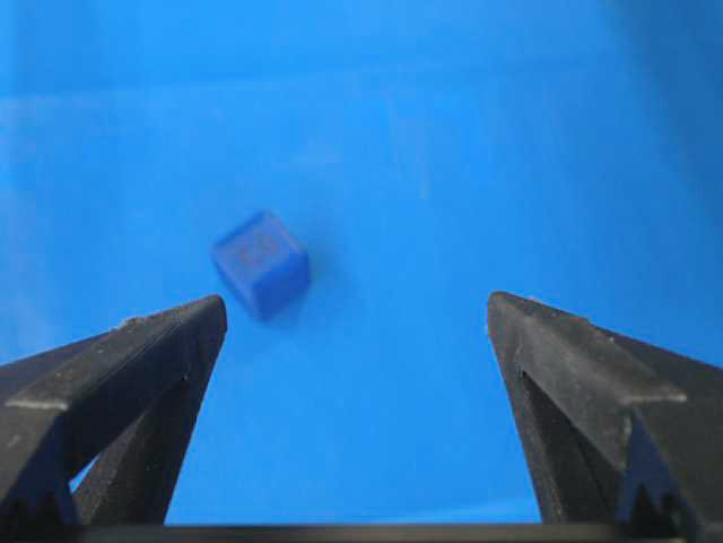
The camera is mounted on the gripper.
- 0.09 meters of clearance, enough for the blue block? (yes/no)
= Yes.
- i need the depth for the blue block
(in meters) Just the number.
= 0.396
